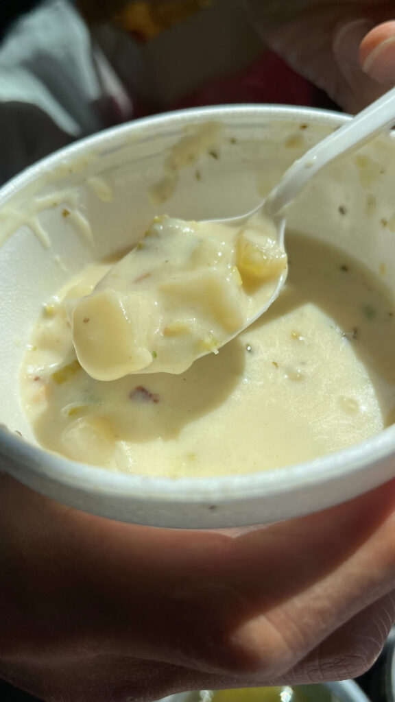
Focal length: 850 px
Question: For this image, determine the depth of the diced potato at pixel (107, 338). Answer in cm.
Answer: Approximately 16.9 centimeters.

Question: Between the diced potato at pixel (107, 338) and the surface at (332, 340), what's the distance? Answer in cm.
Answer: roughly 5.1 centimeters

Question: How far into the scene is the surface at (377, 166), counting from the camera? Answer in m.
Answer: 0.190 meters or so.

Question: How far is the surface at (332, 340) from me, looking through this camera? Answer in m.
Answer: Approximately 0.187 meters.

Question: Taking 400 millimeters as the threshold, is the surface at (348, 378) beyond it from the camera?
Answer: no

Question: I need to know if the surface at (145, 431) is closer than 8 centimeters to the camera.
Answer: no

